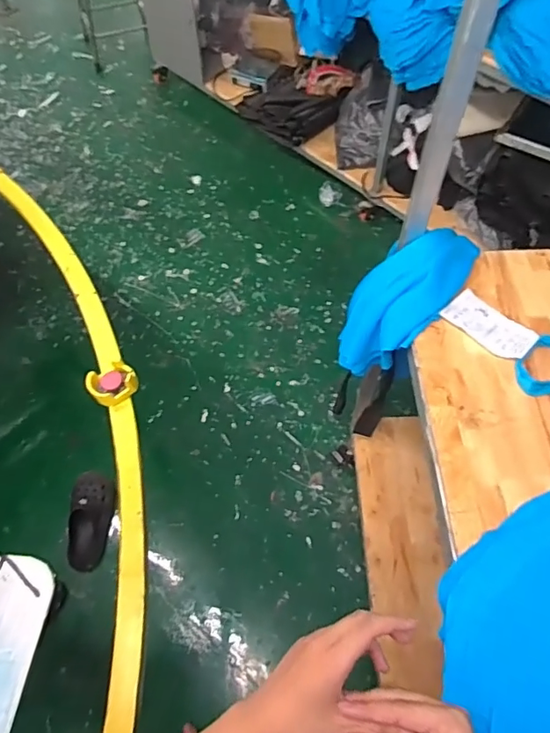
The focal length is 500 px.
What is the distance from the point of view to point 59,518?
1482 mm

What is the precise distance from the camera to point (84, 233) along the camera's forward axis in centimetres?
210.6

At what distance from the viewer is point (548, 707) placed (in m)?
0.500

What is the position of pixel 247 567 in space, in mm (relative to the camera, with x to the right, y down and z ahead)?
(-77, 558, 1401)

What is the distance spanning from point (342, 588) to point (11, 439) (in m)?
1.153

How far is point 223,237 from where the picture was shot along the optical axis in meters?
2.042

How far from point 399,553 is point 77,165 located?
2.140 meters

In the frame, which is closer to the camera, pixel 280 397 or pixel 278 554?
pixel 278 554

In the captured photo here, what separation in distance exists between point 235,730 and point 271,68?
8.576ft

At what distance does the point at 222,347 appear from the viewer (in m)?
1.764

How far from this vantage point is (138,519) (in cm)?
80.3

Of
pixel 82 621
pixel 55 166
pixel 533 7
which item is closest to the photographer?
pixel 533 7

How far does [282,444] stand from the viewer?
5.155 ft

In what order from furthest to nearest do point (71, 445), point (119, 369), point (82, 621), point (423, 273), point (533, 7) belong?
point (71, 445)
point (82, 621)
point (533, 7)
point (119, 369)
point (423, 273)

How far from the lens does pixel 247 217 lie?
211.2 cm

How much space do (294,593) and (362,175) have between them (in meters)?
1.640

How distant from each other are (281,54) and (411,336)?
212.4 centimetres

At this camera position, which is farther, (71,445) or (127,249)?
(127,249)

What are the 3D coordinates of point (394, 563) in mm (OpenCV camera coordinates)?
(297, 488, 1247)

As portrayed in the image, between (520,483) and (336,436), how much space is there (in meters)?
0.911

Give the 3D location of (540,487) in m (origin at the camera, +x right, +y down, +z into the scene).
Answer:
(0.351, 0.160, 0.666)

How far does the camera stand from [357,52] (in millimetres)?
2210
